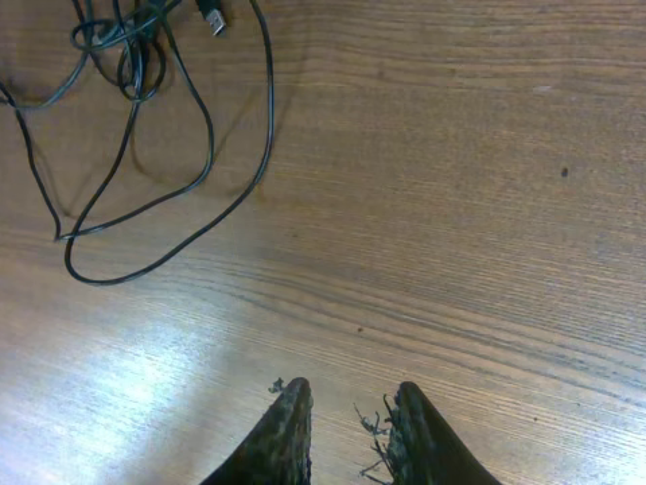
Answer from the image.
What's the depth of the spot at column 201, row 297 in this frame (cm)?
About 35.5 cm
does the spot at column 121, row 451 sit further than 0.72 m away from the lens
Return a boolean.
False
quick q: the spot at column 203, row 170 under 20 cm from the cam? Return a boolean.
False
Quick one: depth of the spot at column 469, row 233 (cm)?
About 26.2 cm
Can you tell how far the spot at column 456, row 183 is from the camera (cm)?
About 26.2 cm
